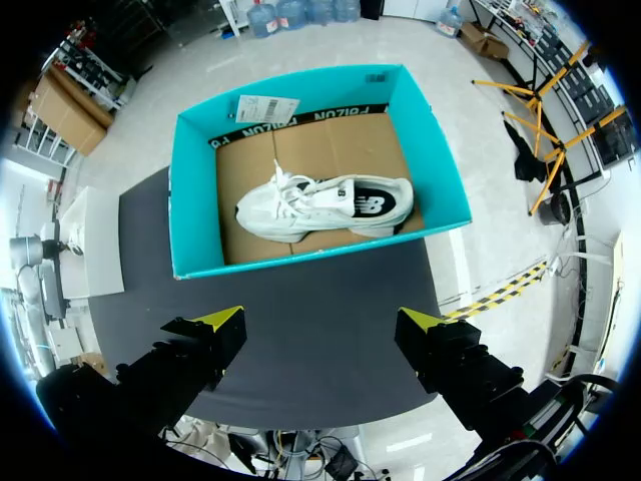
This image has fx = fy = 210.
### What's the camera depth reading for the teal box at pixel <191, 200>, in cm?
30.4

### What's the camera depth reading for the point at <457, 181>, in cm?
23.4

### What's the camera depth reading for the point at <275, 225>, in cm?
32.1

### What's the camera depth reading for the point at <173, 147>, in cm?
25.9

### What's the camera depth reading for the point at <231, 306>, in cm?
38.4

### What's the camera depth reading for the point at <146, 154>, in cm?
47.2

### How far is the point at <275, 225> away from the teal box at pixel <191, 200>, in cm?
15.3

